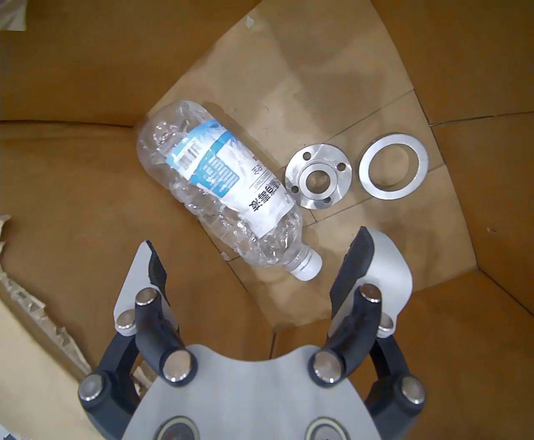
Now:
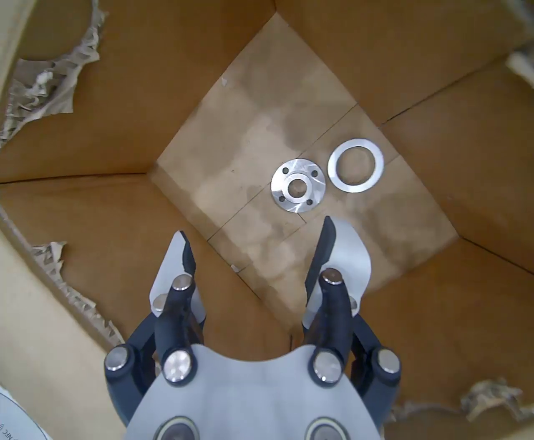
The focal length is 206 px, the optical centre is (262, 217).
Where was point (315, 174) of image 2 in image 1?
[342, 167]
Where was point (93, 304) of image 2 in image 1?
[42, 304]
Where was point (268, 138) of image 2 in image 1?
[293, 110]
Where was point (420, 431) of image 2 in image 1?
out of view
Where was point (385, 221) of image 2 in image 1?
[406, 236]
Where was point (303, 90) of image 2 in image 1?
[352, 56]
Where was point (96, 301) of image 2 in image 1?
[47, 300]
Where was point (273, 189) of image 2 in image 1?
[288, 176]
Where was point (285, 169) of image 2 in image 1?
[307, 154]
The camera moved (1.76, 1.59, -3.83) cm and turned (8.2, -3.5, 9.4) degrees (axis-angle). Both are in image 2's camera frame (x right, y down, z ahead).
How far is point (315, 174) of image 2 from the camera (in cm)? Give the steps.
Match in image 1: (342, 167)
Lens distortion: small
Corrected for the turn = (342, 167) rotated by (-8.2, 3.5, -9.4) degrees = (347, 183)
Shift in x = 347 − 315 = 32 px
Pixels from centre = 347 − 262 = 85 px
Depth = (focal length × move right − pixels from centre × move ahead) / shift = (206 × 1.76 − 85 × (-3.83)) / 32 = (362.56 − (-325.55)) / 32 = 688.11 / 32 = 21.5 cm
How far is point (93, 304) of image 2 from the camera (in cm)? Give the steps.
Match in image 1: (42, 304)
Lens distortion: too large to triangulate
Depth by eye ≈ 13.1 cm
